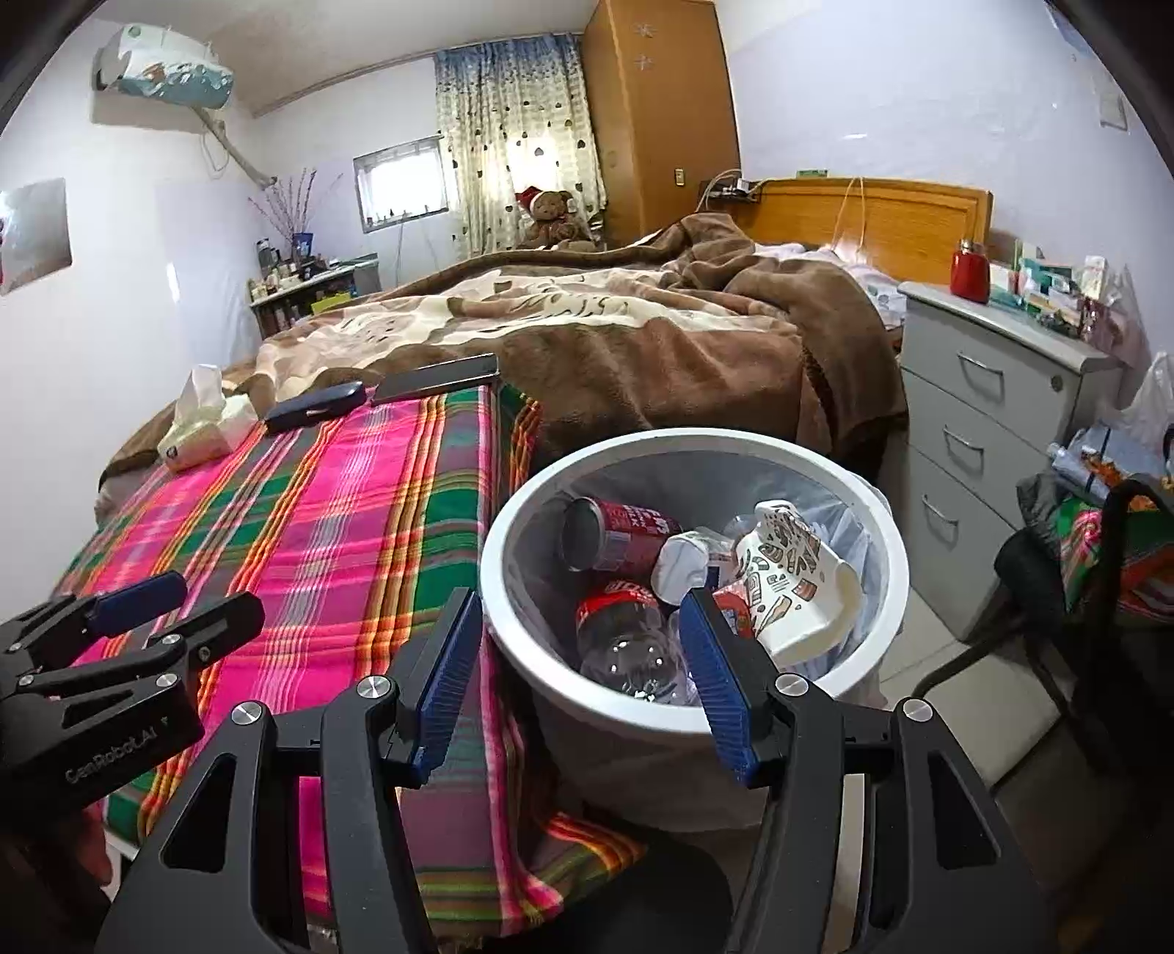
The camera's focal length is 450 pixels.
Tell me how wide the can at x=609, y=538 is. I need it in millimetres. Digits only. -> 46
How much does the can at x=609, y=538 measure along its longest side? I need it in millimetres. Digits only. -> 70
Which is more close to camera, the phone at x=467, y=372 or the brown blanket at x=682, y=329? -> phone
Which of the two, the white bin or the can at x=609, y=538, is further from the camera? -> can
